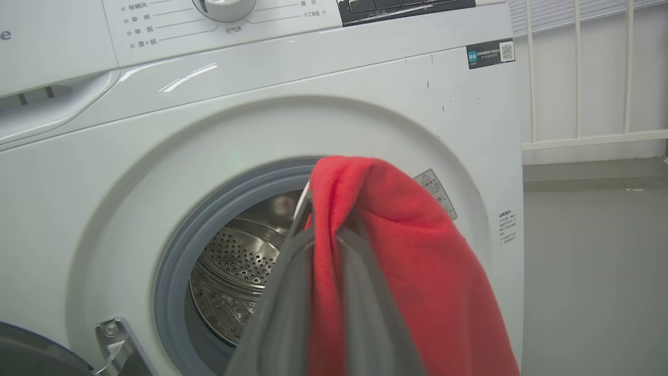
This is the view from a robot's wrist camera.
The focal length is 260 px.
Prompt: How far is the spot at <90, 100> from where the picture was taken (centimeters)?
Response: That's 20.7 centimeters.

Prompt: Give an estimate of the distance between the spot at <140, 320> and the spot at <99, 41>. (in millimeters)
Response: approx 273 millimeters

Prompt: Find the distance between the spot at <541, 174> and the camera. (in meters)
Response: I'd estimate 1.486 meters.

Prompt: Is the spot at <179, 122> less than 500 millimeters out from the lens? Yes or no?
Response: yes

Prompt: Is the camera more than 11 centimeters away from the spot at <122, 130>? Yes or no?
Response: yes

